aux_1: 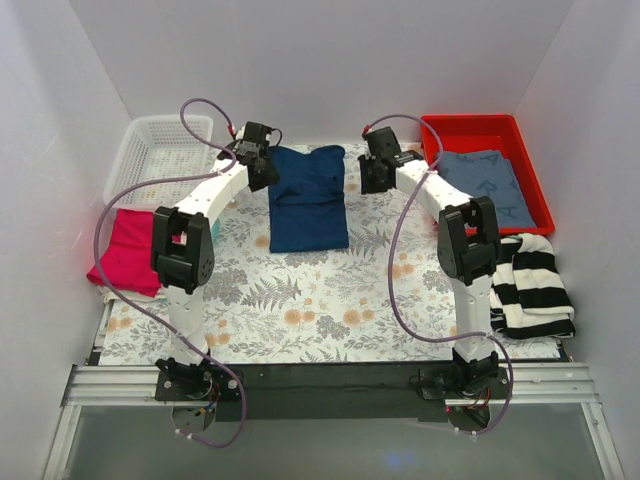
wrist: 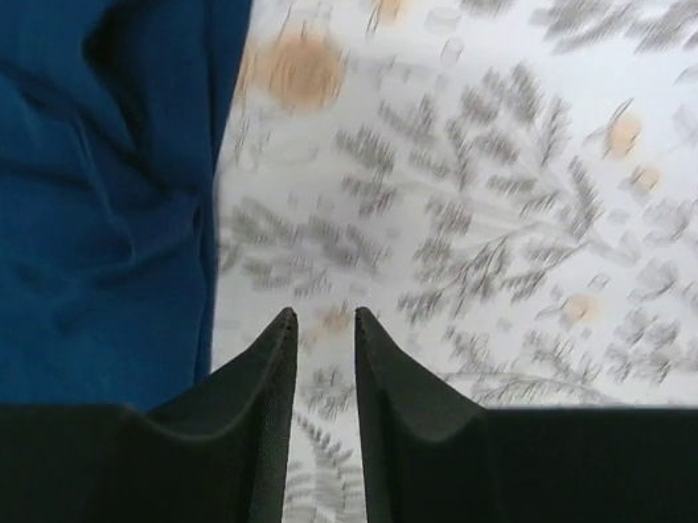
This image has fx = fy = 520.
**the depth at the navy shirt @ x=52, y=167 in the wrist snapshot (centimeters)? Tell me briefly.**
Roughly 19.1 centimetres.

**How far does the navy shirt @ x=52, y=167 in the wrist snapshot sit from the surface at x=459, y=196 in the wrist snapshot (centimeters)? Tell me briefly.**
The distance is about 15.6 centimetres.

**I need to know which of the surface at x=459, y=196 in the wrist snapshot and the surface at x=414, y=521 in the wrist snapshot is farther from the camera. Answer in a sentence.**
The surface at x=459, y=196 in the wrist snapshot lies farther out.

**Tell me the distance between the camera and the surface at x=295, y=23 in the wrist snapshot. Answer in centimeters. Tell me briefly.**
That's 19.2 centimetres.

